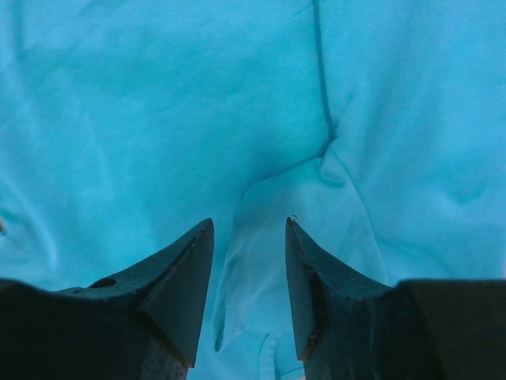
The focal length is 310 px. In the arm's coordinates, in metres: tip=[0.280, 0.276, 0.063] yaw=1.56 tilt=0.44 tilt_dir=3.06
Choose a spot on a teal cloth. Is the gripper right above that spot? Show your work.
Teal cloth: at (155, 116)
Going straight down, the gripper lands at: (249, 188)
Error right in the image ≈ -0.052 m
Error up in the image ≈ 0.043 m
Image right, in the arm's axes = (cos(yaw), sin(yaw)) = (cos(1.56), sin(1.56)) = (0.011, 1.000)
Image up, in the arm's axes = (-sin(yaw), cos(yaw)) = (-1.000, 0.011)
Move = error right × image right + error up × image up = -0.052 × (0.011, 1.000) + 0.043 × (-1.000, 0.011) = (-0.044, -0.052) m
Goal = tip + move = (0.280, 0.276) + (-0.044, -0.052) = (0.236, 0.224) m
Distance to move = √((-0.044)² + (-0.052)²) = 0.068 m
Lined up (within 0.02 m)? 0.068 ≥ 0.02, so no
